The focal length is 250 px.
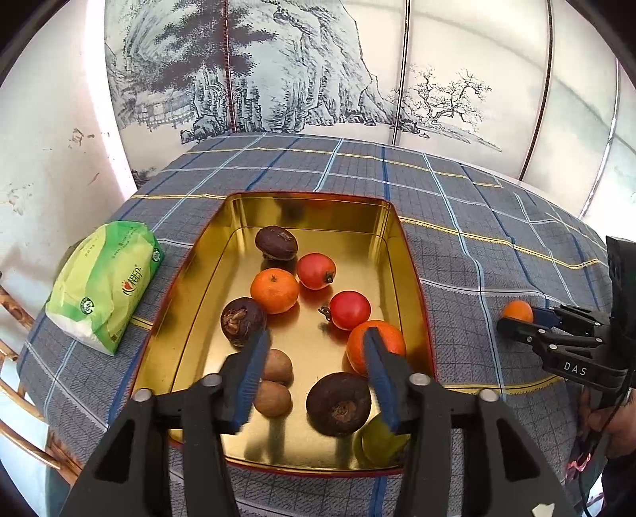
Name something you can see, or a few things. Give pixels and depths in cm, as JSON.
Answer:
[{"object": "gold-lined red tin", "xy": [405, 256], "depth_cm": 19.3}, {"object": "dark brown fruit", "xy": [338, 403], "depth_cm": 12.5}]

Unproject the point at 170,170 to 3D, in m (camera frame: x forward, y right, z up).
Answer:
(0.426, -0.314, 0.214)

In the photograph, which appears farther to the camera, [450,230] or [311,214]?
[450,230]

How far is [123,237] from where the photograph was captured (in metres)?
0.191

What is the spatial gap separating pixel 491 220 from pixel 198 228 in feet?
1.431

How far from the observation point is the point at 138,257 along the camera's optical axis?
19.5cm

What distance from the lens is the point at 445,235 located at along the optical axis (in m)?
0.285

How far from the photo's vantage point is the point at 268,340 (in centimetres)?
11.0

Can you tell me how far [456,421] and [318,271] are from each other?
15.5 centimetres

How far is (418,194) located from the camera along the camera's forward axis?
1.165 ft

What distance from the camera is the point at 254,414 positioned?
0.468ft

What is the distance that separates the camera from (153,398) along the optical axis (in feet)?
0.203

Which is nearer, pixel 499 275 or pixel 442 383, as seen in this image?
pixel 442 383

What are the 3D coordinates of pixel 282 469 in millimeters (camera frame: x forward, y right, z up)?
(116, -22, -126)

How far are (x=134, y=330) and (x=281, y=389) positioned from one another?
0.155m

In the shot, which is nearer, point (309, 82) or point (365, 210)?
point (365, 210)

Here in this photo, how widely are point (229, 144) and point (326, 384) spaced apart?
1.926 ft

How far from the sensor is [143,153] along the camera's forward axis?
0.662 meters
